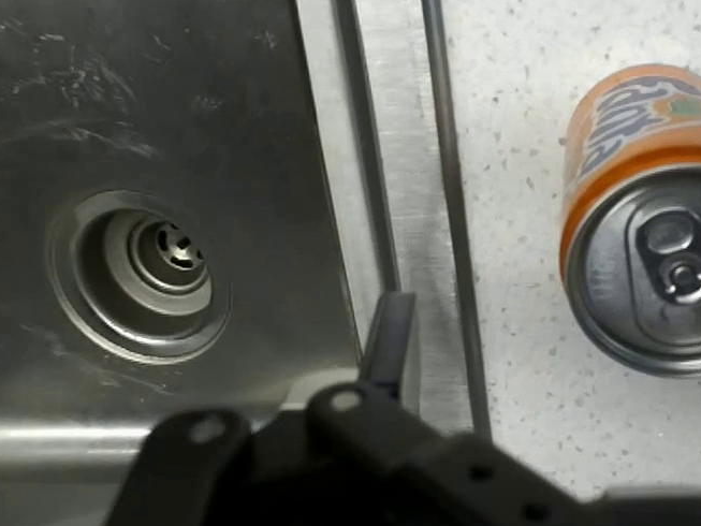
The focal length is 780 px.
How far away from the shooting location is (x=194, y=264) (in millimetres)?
534

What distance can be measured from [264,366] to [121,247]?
4.90 inches

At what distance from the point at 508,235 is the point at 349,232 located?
0.061m

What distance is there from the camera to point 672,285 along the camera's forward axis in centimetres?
16.9

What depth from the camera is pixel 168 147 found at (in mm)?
462

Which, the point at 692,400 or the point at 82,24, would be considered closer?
the point at 692,400

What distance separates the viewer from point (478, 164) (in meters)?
0.277

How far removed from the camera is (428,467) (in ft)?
0.305

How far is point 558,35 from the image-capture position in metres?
0.250

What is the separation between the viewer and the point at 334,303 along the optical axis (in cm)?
47.3

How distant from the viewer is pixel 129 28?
433mm

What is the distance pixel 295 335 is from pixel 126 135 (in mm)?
150

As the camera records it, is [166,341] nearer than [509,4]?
No

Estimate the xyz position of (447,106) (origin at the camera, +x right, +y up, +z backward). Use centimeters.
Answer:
(3.4, 5.5, -27.0)

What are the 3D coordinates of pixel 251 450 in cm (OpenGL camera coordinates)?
(-1.3, -2.6, -11.4)

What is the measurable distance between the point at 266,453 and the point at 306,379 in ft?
1.244

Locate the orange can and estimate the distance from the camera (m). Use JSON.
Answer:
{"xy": [684, 222], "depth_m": 0.163}

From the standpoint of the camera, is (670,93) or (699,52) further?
(699,52)
